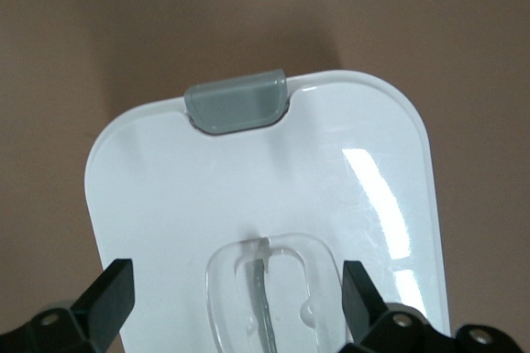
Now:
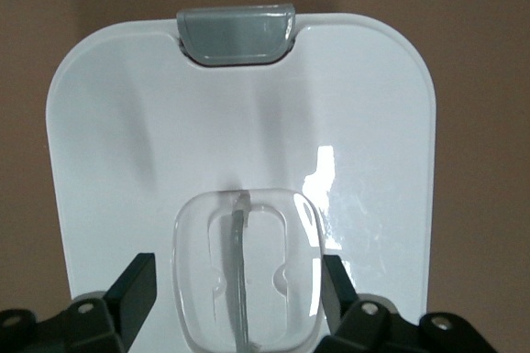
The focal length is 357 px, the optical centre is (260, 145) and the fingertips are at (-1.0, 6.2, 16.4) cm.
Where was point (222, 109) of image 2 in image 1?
[233, 170]
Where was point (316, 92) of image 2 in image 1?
[315, 144]
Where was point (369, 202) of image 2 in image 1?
[377, 236]
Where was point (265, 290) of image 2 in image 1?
[294, 325]
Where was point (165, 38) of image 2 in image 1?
[177, 116]
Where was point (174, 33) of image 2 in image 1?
[184, 111]
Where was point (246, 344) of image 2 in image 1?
out of view
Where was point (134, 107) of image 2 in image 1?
[158, 177]
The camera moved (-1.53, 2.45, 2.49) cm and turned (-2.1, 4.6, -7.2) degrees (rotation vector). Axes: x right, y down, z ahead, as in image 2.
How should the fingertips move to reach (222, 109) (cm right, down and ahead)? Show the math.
Match in image 1: (233, 170)
Lens distortion: small
Without the rotation = (233, 170) rotated by (2.1, -4.6, 7.2) degrees = (202, 152)
Shift in y = 152 - 109 = 43 px
Pixels from centre = 152 - 145 = 7 px
Depth = (focal length · move down - pixels from centre · move ahead) / shift = (357 · 2.45 - 7 · 2.49) / 43 = (874.65 - 17.43) / 43 = 857.22 / 43 = 19.9 cm
Right of the camera = (x - centre x) · depth / focal length = (222 - 260) · 19.9 / 357 = -2.1 cm
Down from the camera = (y - centre y) · depth / focal length = (109 - 145) · 19.9 / 357 = -2.0 cm
Offset = (right, down, depth) - fingertips = (-2.1, -2.0, 19.9) - (-1.0, 6.2, 16.4) = (-1.1, -8.2, 3.5) cm
Between the fingers? no
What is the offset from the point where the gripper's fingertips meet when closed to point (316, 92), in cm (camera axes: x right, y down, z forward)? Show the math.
Match in image 1: (315, 144)
Lens distortion: small
Without the rotation = (315, 144) rotated by (2.1, -4.6, 7.2) degrees = (287, 136)
Shift in y = 136 - 92 = 44 px
Pixels from centre = 136 - 145 = -9 px
Depth = (focal length · move down - pixels from centre · move ahead) / shift = (357 · 2.45 - (-9) · 2.49) / 44 = (874.65 - (-22.41)) / 44 = 897.06 / 44 = 20.4 cm
Right of the camera = (x - centre x) · depth / focal length = (316 - 260) · 20.4 / 357 = 3.2 cm
Down from the camera = (y - centre y) · depth / focal length = (92 - 145) · 20.4 / 357 = -3.0 cm
Offset = (right, down, depth) - fingertips = (3.2, -3.0, 20.4) - (-1.0, 6.2, 16.4) = (4.2, -9.2, 4.0) cm
Between the fingers? no
